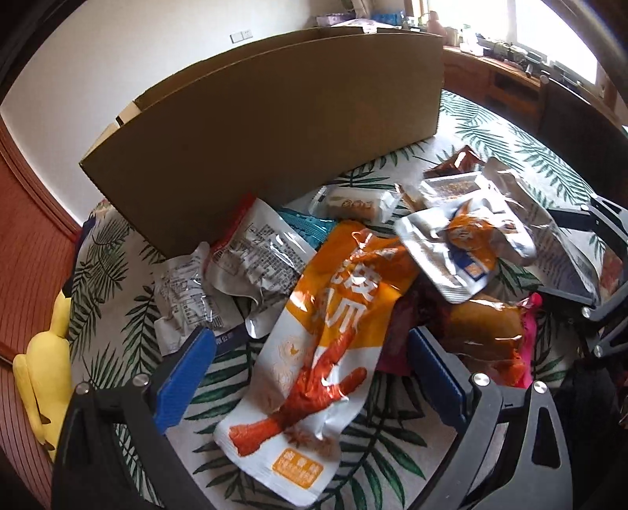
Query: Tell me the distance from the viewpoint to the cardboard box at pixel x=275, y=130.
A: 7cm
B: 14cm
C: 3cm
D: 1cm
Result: B: 14cm
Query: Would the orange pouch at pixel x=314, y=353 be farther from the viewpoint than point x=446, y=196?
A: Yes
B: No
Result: B: No
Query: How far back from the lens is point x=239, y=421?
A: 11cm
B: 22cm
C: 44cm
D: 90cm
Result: A: 11cm
